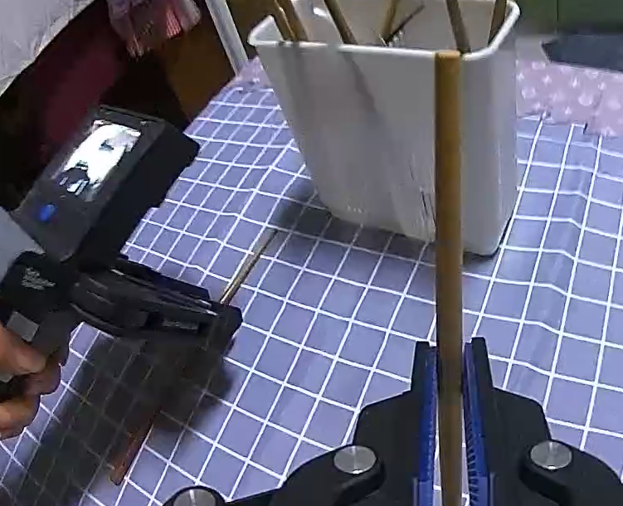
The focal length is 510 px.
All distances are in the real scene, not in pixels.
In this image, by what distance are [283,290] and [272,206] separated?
85 mm

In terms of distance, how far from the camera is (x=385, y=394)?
0.29 metres

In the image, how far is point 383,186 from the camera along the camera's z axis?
1.036ft

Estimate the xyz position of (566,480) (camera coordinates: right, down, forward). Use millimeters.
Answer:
(37, 36, 66)

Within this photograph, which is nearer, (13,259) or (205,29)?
(13,259)

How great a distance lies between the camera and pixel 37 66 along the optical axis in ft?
3.80

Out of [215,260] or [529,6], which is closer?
[215,260]

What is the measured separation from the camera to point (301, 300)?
13.79 inches

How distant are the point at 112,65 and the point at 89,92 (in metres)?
0.12

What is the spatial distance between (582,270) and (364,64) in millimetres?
188

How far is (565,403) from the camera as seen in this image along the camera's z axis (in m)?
0.25

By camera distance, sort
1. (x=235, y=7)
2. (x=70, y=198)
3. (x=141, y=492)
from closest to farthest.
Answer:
(x=70, y=198)
(x=141, y=492)
(x=235, y=7)

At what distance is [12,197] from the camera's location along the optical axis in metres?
1.54

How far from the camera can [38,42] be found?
40.25 inches

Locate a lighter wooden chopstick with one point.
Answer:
[448,187]

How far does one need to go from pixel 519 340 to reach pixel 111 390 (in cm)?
29.1

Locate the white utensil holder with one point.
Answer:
(380, 129)

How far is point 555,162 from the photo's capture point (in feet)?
1.14

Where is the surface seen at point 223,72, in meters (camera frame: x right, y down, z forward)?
(-0.276, -0.516, 1.423)
